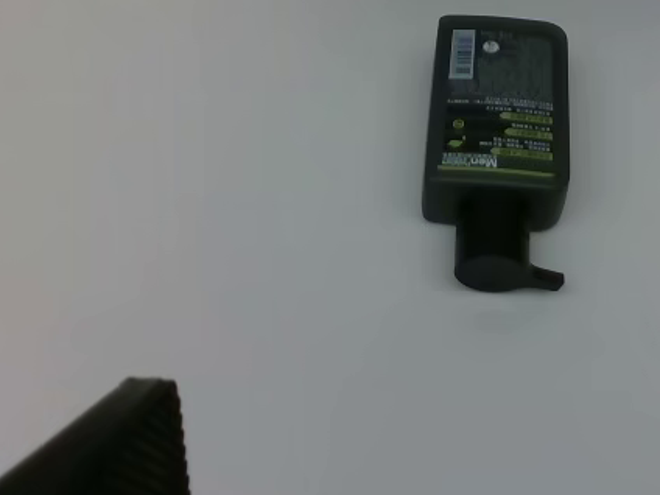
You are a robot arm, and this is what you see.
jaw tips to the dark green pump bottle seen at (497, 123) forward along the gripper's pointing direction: 11.5 inches
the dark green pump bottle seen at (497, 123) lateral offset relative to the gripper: Right 0.8 inches
